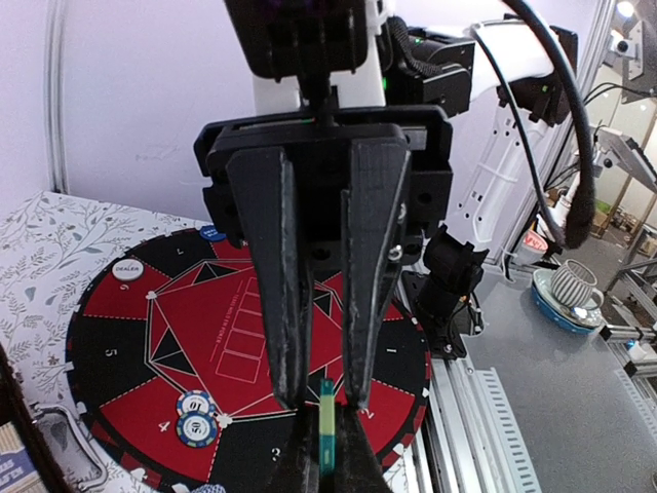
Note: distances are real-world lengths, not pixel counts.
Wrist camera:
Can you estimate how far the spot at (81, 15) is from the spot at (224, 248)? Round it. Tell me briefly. 0.54 m
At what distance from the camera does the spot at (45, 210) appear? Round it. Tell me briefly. Roughly 0.52 m.
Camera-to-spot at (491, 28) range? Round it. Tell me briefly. It's roughly 0.23 m from the lens.
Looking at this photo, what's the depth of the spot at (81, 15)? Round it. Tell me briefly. That's 0.46 m.
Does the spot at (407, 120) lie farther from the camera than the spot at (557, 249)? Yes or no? no
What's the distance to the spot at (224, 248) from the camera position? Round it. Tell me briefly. It's about 0.56 m away.
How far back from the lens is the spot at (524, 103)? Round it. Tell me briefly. I'd estimate 0.35 m.
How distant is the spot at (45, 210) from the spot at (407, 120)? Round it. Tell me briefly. Estimated: 0.69 m.
